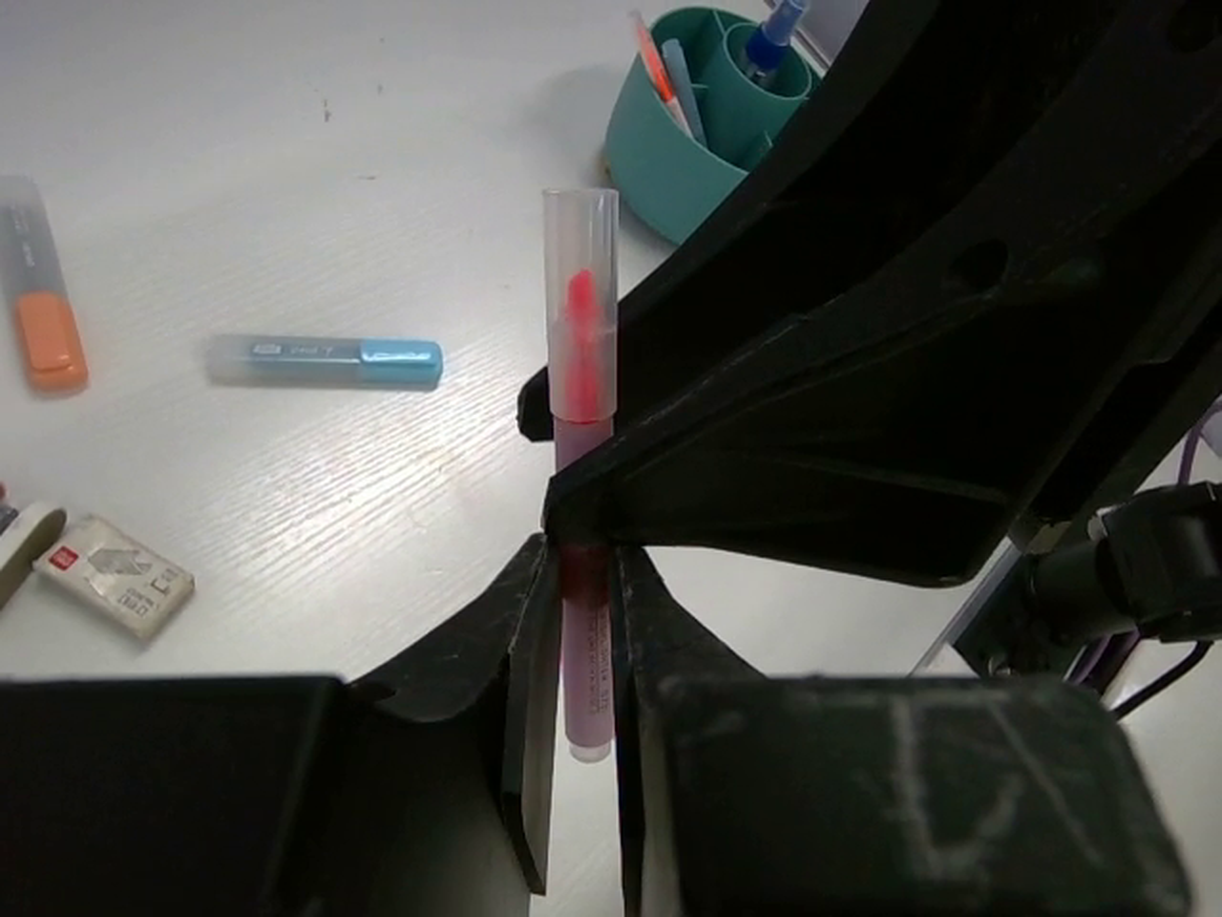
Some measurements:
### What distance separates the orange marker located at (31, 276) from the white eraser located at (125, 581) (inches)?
6.4 in

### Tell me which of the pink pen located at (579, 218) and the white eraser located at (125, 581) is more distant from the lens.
the white eraser

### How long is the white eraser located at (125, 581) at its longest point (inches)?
2.2 in

